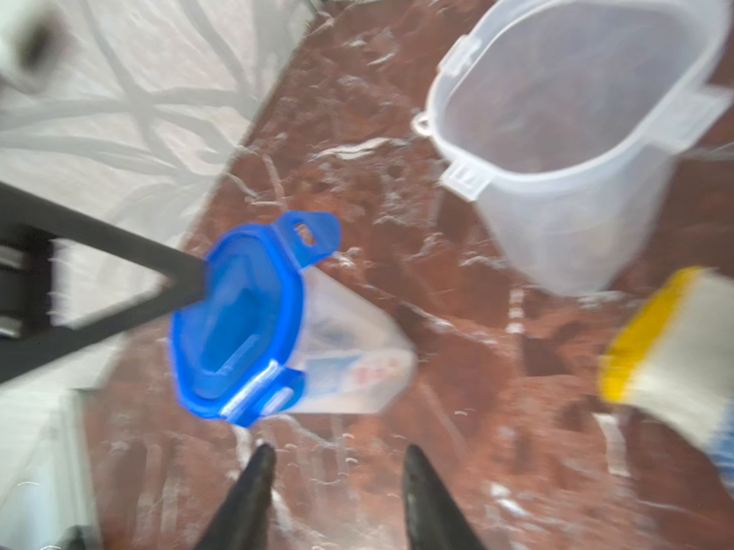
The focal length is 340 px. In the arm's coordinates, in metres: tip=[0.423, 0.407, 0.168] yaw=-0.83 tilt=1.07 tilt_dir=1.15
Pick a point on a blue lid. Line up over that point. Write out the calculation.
Blue lid: pixel (234, 335)
Where the gripper would land: (486, 454)
Gap right in the image ≈ -0.061 m
Gap up in the image ≈ 0.045 m
Image right, in the arm's axes = (cos(yaw), sin(yaw)) = (cos(-0.83), sin(-0.83)) = (0.675, -0.738)
Image up, in the arm's axes = (-sin(yaw), cos(yaw)) = (0.738, 0.675)
Move = gap right × image right + gap up × image up = -0.061 × (0.675, -0.738) + 0.045 × (0.738, 0.675) = (-0.008, 0.075) m
Target = tip + move = (0.423, 0.407) + (-0.008, 0.075) = (0.415, 0.482) m
Length of the move = √((-0.008)² + 0.075²) = 0.075 m
Lined up before moving (within 0.02 m)? 0.075 ≥ 0.02, so no
